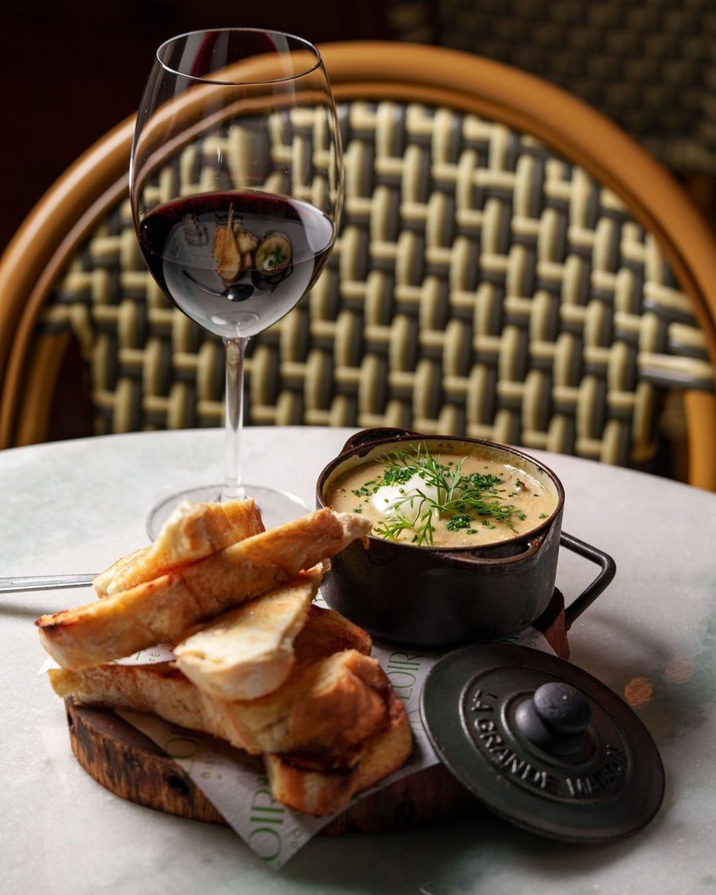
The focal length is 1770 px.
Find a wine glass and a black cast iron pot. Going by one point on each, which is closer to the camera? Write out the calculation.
Wine glass: pixel (237, 203), depth ≈ 79.5 cm
Black cast iron pot: pixel (450, 572), depth ≈ 68.0 cm
Depths: 68.0 < 79.5
Closer to the camera: black cast iron pot
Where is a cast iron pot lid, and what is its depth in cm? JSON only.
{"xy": [542, 744], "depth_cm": 63.0}
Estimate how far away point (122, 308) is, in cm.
112.9
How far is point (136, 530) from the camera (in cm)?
83.4
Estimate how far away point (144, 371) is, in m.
1.131
